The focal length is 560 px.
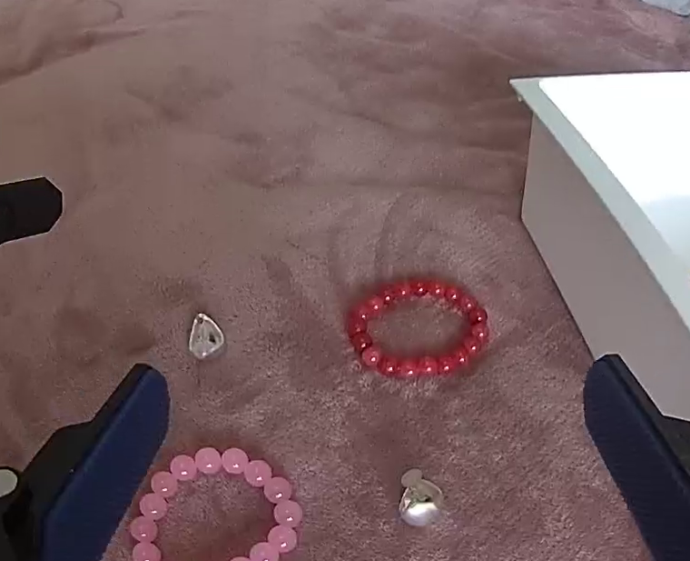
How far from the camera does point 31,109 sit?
1.381 feet

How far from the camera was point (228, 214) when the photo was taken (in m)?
0.355

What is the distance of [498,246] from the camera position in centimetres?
33.3

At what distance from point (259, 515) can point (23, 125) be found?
376 millimetres

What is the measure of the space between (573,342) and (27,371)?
29.5cm

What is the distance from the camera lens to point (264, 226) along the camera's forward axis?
1.136 ft

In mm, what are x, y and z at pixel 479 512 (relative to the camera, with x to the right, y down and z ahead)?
(55, 99, 218)

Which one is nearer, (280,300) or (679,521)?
(679,521)

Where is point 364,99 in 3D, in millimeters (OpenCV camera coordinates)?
(16, -153, 456)

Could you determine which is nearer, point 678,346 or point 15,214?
point 15,214

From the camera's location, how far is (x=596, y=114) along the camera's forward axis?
29.9 centimetres

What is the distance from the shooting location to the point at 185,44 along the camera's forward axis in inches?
19.46

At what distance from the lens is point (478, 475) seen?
0.231 meters

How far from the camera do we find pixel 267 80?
1.523ft

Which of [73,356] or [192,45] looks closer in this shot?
[73,356]

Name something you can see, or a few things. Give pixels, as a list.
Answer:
- red bead bracelet [418,329]
- white open box [571,186]
- pink bead bracelet [217,523]

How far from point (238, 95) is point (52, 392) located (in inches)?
11.42

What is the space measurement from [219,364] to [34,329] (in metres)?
0.116
